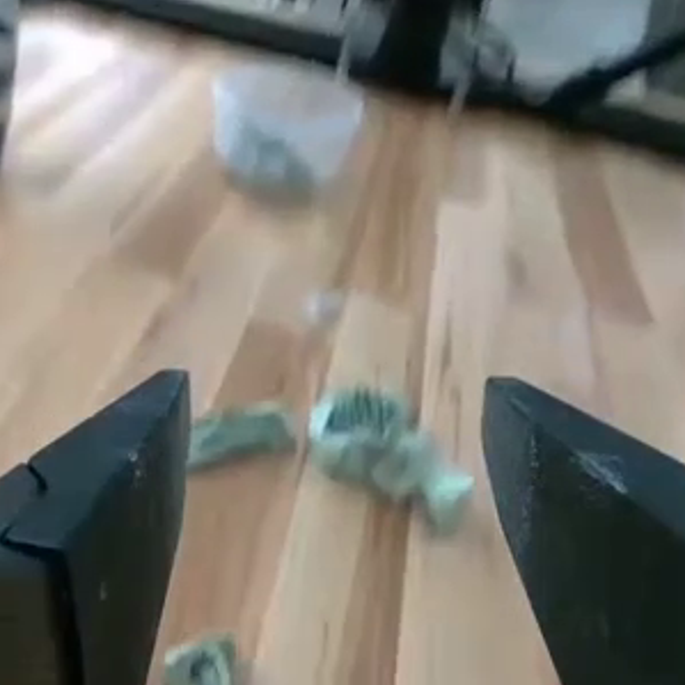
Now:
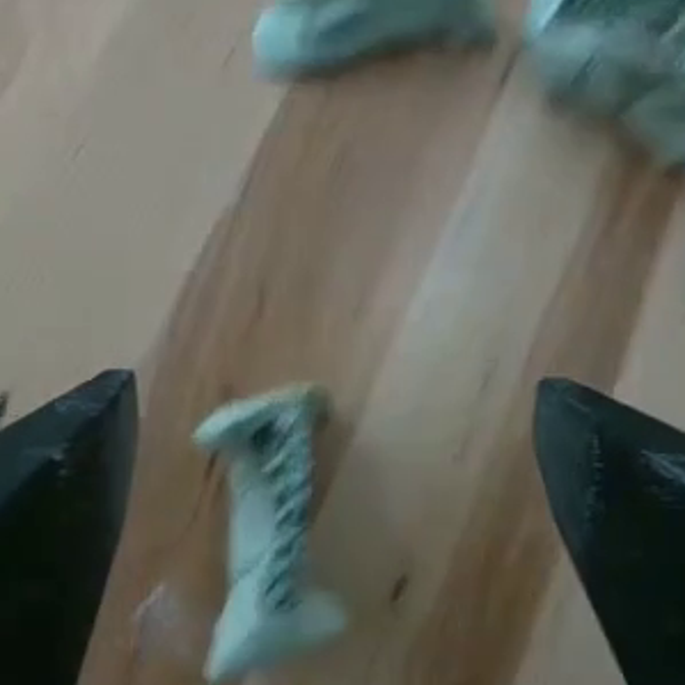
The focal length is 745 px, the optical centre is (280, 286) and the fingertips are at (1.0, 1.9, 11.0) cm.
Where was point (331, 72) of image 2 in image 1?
[207, 467]
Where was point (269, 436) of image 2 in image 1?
[202, 664]
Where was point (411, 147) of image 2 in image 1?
[258, 507]
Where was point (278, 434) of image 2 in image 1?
[208, 660]
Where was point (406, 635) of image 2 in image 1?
out of view
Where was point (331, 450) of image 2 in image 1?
[241, 677]
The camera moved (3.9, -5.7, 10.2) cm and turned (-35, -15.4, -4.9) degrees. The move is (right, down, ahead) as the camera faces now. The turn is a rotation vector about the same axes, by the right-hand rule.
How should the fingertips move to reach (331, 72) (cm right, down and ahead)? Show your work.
Match in image 1: (207, 467)
Lens distortion: small
With the camera's turn undone = (207, 467) rotated by (35, 15.4, 4.9) degrees = (421, -6)
Parallax in x = 421 - 331 = 90 px
Pixels from centre = 421 - 280 = 141 px
Depth = (focal length * move right - pixels from centre * move ahead) / parallax = (745 * 3.9 - 141 * 10.2) / 90 = (2905.5 - 1438.2) / 90 = 1467.3 / 90 = 16.3 cm
Right of the camera = (x - centre x) * depth / focal length = (331 - 280) * 16.3 / 745 = 1.1 cm
Down from the camera = (y - centre y) * depth / focal length = (72 - 286) * 16.3 / 745 = -4.7 cm
From the fingertips = (right, down, depth) - fingertips = (1.1, -4.7, 16.3) - (1.0, 1.9, 11.0) = (0.1, -6.6, 5.3) cm
Between the fingers? no
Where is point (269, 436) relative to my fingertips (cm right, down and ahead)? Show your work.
Match in image 1: (202, 664)
Lens distortion: small
With the camera's turn undone = (202, 664) rotated by (35, 15.4, 4.9) degrees = (397, 180)
Parallax in y = 180 - 436 = -256 px
Pixels from centre = 180 - 286 = -106 px
Depth = (focal length * move down - pixels from centre * move ahead) / parallax = (745 * (-5.7) - (-106) * 10.2) / (-256) = (-4246.5 - (-1081.2)) / (-256) = -3165.3 / (-256) = 12.4 cm
Right of the camera = (x - centre x) * depth / focal length = (269 - 280) * 12.4 / 745 = -0.2 cm
Down from the camera = (y - centre y) * depth / focal length = (436 - 286) * 12.4 / 745 = 2.5 cm
From the fingertips = (right, down, depth) - fingertips = (-0.2, 2.5, 12.4) - (1.0, 1.9, 11.0) = (-1.2, 0.6, 1.4) cm
Between the fingers? maybe
